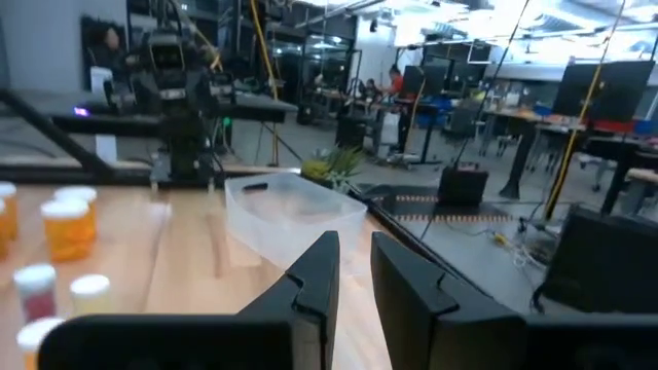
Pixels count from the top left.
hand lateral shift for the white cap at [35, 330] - Left: 21.0 cm
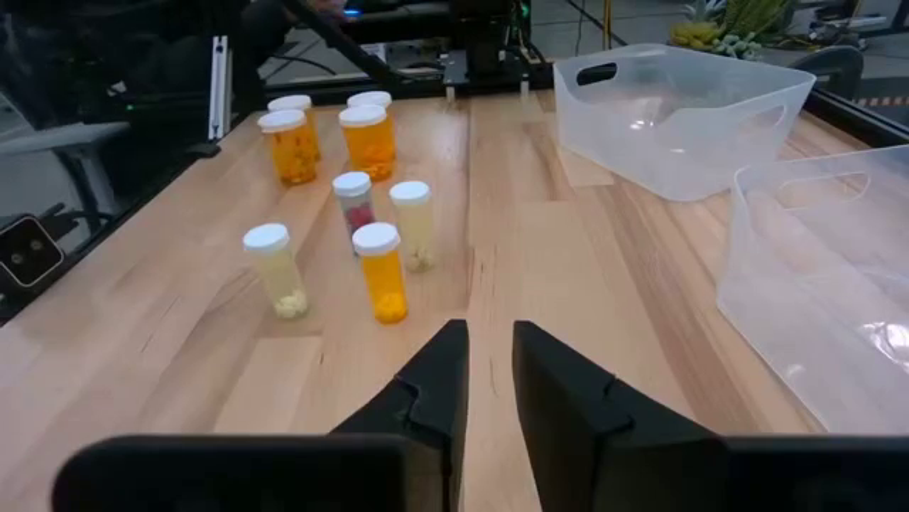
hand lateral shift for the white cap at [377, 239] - Left: 5.3 cm
